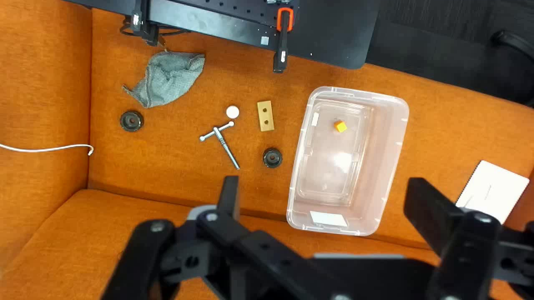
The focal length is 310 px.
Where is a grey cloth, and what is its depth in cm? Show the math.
Location: (168, 76)
Edge pixels: (140, 103), (190, 53)
Size in pixels = sqrt((190 - 140)^2 + (103 - 53)^2) = 71 px
Physical size ≈ 20.2 cm
Depth = focal length * physical size / size in pixels = 310 * 20.2 / 71 = 88.2 cm
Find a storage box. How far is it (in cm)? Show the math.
Location: (388, 154)
Edge pixels: (332, 233), (360, 90)
Size in pixels = sqrt((360 - 332)^2 + (233 - 90)^2) = 146 px
Physical size ≈ 42.2 cm
Depth = focal length * physical size / size in pixels = 310 * 42.2 / 146 = 89.6 cm
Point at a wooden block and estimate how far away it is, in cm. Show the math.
Location: (265, 116)
Edge pixels: (263, 100), (267, 131)
Size in pixels = sqrt((267 - 263)^2 + (131 - 100)^2) = 31 px
Physical size ≈ 9.0 cm
Depth = focal length * physical size / size in pixels = 310 * 9.0 / 31 = 90.0 cm
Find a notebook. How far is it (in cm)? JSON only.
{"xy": [492, 189], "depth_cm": 102.9}
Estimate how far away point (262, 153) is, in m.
0.942
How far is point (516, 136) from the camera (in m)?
1.006
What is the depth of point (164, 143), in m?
0.915
